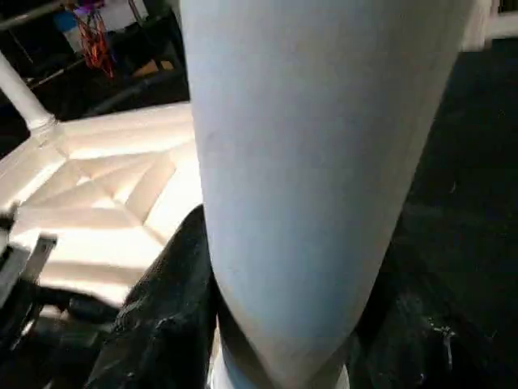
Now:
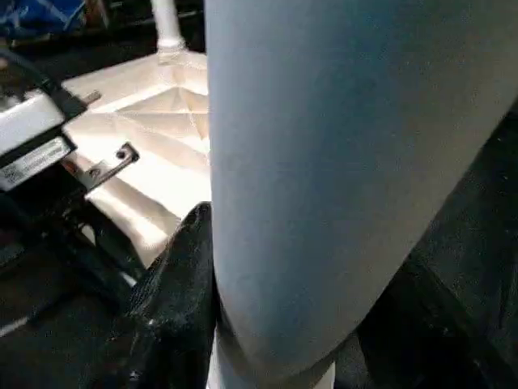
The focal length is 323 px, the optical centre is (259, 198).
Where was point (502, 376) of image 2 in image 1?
on the gripper
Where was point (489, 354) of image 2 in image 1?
on the gripper
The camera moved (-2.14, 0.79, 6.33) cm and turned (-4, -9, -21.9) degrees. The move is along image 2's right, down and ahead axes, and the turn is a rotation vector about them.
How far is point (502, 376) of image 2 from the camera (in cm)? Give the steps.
In image 1: it moves with the camera, so can't triangulate
Estimated depth: about 5.3 cm
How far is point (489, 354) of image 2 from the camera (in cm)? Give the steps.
In image 1: it moves with the camera, so can't triangulate
Estimated depth: about 5.5 cm
